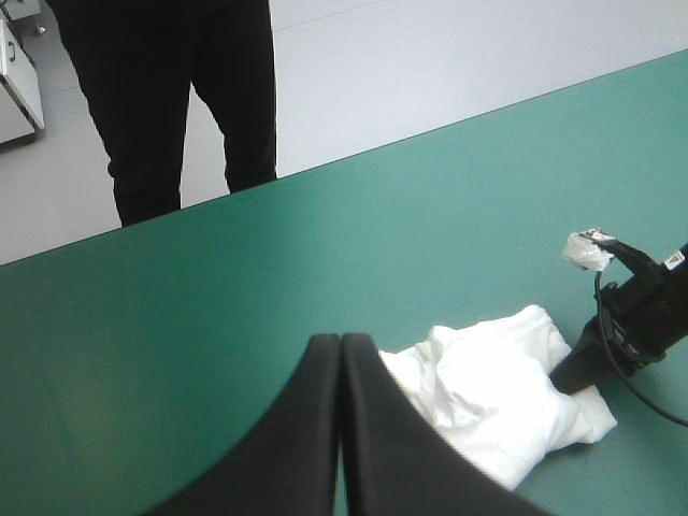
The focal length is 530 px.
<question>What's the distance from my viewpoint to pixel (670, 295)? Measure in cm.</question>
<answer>40.7 cm</answer>
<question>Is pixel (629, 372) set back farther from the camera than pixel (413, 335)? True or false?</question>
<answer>false</answer>
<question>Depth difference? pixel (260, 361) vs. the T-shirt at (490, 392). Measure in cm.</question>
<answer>9.1 cm</answer>
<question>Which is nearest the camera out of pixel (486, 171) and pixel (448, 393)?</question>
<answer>pixel (448, 393)</answer>
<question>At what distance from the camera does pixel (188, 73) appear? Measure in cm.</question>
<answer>95.8 cm</answer>
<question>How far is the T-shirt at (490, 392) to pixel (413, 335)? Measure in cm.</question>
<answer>11.2 cm</answer>
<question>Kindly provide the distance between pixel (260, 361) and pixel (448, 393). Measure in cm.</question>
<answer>20.3 cm</answer>
